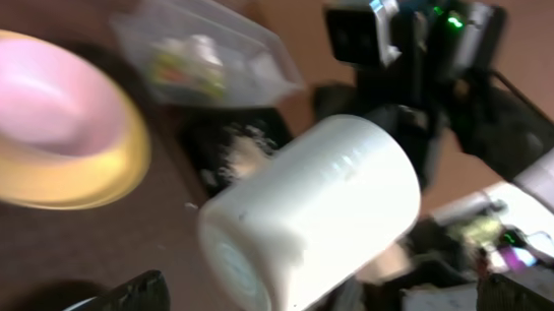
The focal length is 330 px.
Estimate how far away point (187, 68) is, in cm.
48.9
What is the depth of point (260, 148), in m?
0.637
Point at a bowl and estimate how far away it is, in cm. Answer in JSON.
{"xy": [59, 102], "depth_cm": 34.0}
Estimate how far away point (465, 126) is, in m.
0.284
